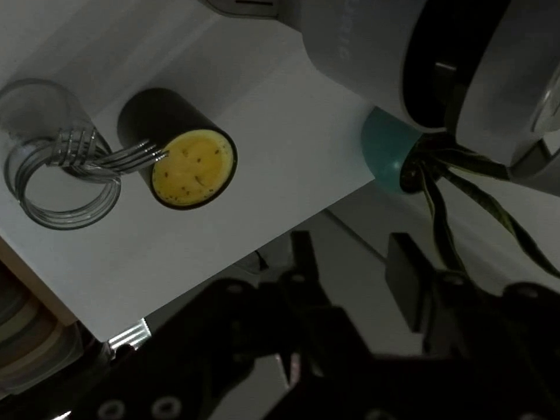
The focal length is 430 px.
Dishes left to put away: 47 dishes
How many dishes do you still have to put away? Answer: I still have 47 dishes to put away.
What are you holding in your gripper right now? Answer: Nothing
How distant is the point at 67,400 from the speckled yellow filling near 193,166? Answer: 76.9 centimetres
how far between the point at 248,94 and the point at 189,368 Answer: 43.4 centimetres
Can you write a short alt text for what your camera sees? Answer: A dim, tilted view of a white surface with forks, cups, a plant and a large pale appliance, seen past a black gripper.
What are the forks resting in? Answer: A clear glass
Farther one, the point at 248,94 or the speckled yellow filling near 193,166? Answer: The point at 248,94
